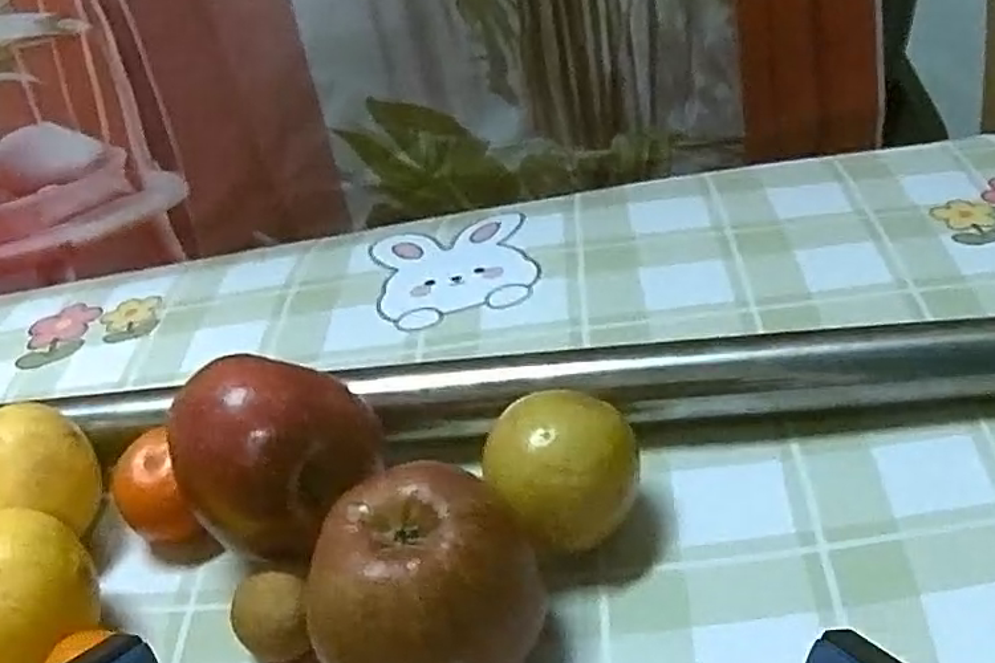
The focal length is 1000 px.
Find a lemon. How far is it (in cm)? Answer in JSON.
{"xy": [561, 454], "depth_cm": 28.3}
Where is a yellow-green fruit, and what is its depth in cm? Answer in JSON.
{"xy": [23, 460], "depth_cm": 31.6}
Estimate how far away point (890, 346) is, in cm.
30.9
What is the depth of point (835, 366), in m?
0.31
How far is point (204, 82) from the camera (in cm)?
63.8
